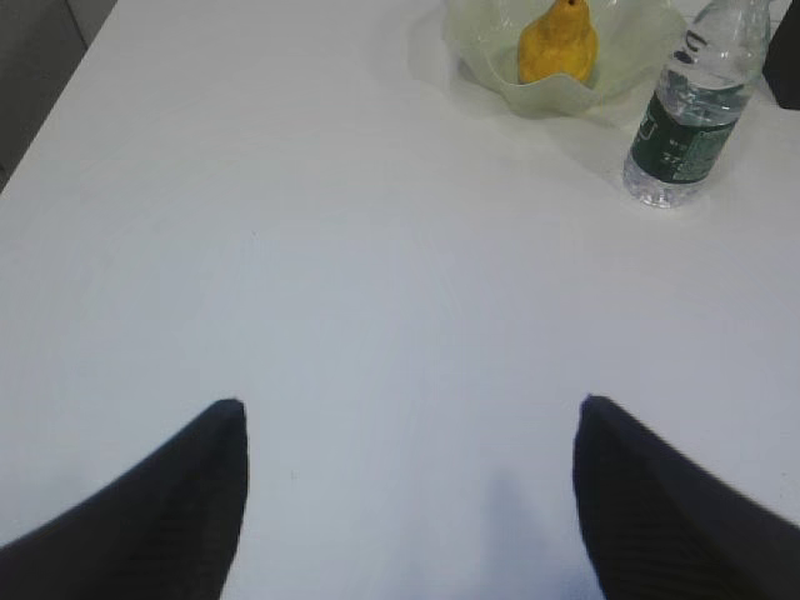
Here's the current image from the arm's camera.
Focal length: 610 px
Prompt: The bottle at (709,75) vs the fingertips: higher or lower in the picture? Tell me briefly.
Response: The bottle at (709,75) is higher in the picture.

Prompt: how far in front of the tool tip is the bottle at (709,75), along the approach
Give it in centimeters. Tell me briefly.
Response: Around 31.7 centimetres forward.

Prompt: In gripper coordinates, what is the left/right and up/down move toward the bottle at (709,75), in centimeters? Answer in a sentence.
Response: Move the gripper 19.3 centimetres right and 5.2 centimetres up.

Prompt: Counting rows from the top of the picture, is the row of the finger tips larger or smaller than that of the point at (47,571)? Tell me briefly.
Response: The row number is smaller for the finger tips.

